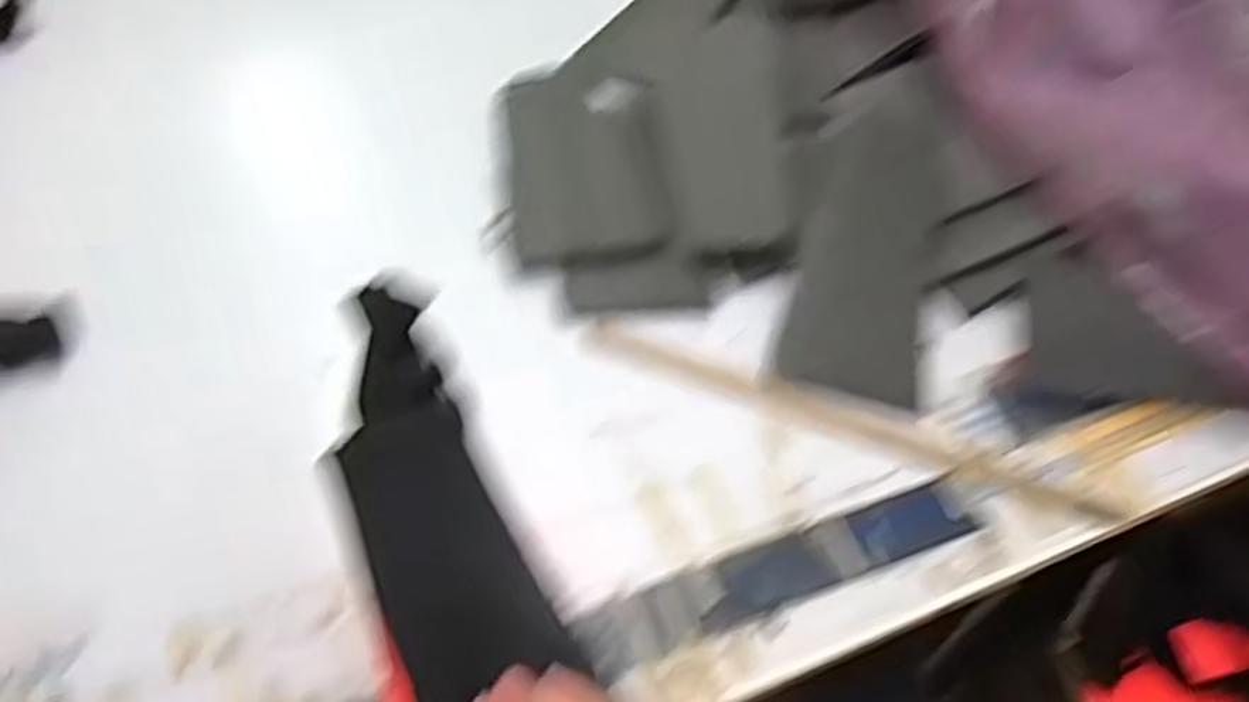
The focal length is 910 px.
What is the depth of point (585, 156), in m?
0.67
